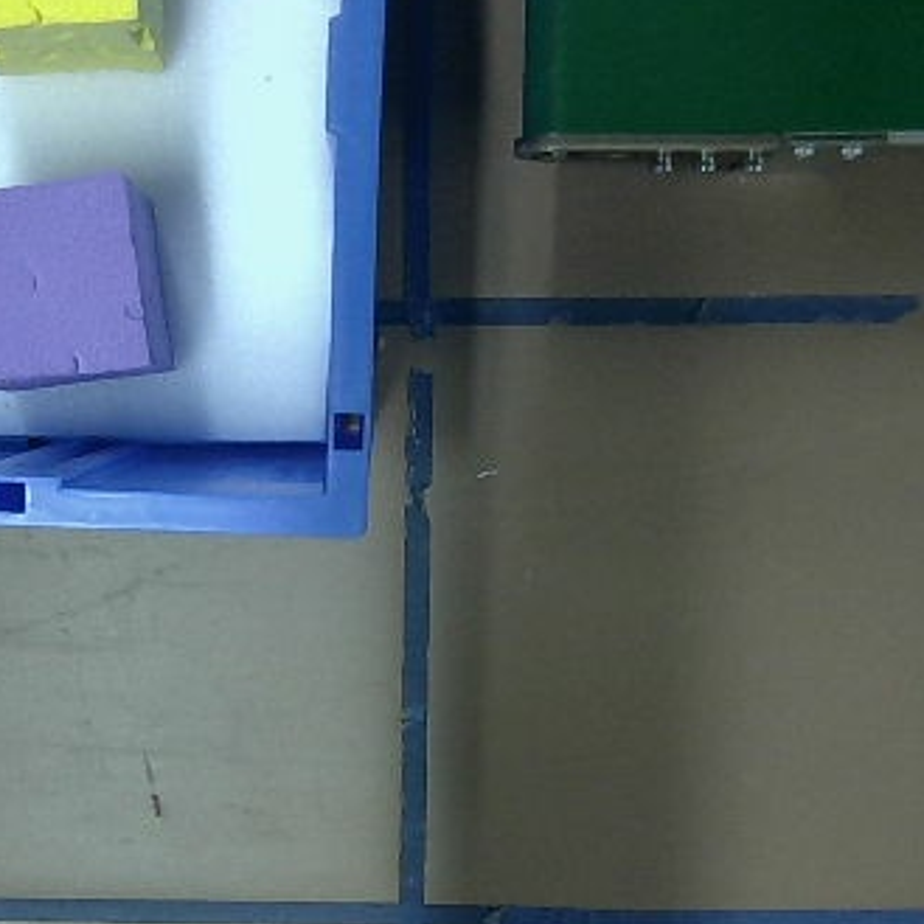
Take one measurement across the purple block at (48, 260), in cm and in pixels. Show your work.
Physical span: about 6.2 cm
Edge pixels: (38, 184), (65, 382)
Apparent span = sqrt((65 - 38)^2 + (382 - 184)^2) = 200 px
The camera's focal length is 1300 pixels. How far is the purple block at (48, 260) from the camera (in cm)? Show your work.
Depth = focal length * physical span / apparent span = 1300 * 6.2 / 200 = 40.3 cm
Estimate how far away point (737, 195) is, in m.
0.467
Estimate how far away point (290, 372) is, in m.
0.459
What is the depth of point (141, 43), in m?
0.417
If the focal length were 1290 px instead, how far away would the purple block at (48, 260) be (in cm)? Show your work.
Depth = focal length * physical span / apparent span = 1290 * 6.2 / 200 = 40.0 cm
